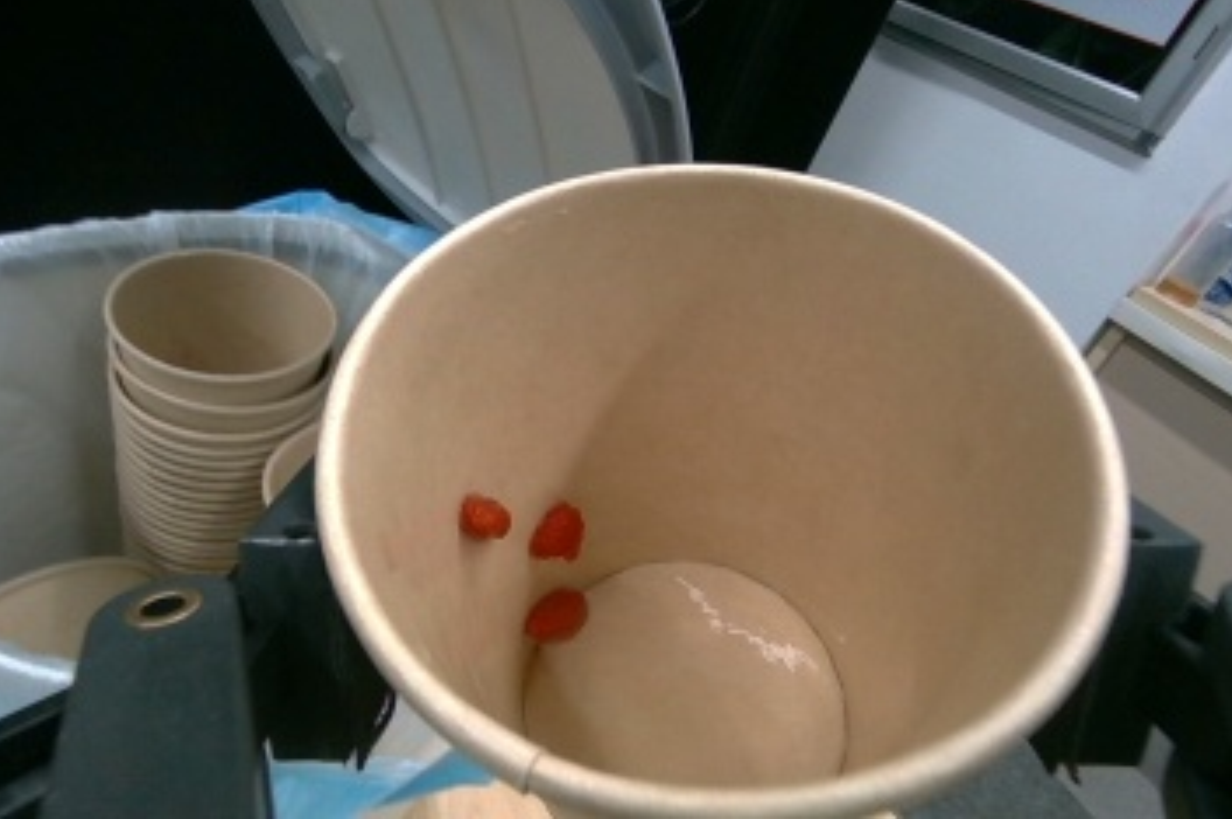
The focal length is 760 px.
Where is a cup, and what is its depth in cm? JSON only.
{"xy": [726, 488], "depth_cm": 14.2}
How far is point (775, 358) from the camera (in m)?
0.113
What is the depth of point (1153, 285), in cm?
122.6
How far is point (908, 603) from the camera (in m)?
0.101
